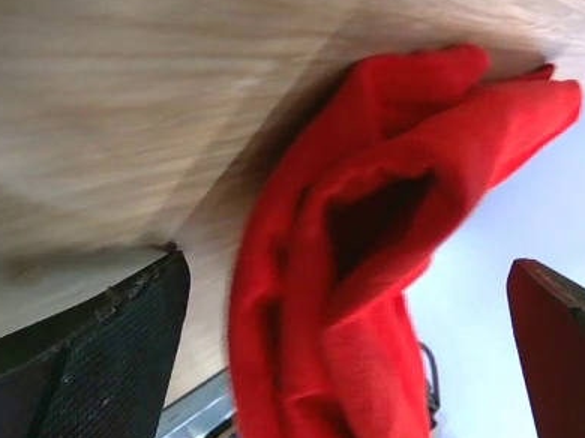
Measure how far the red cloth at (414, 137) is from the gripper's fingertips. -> 47 millimetres
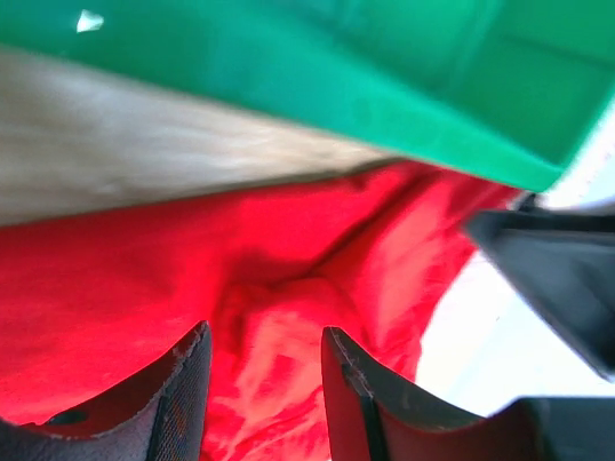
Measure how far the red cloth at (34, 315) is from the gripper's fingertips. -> 69 millimetres
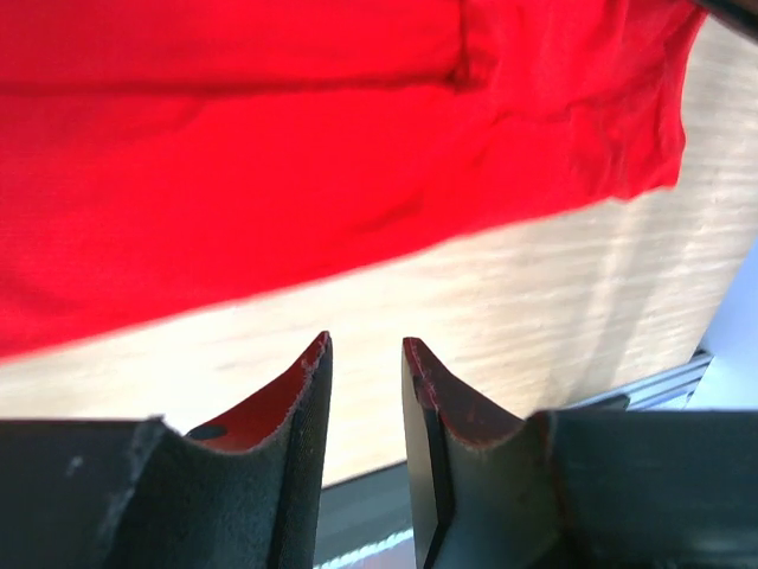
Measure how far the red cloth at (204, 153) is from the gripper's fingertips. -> 147 millimetres
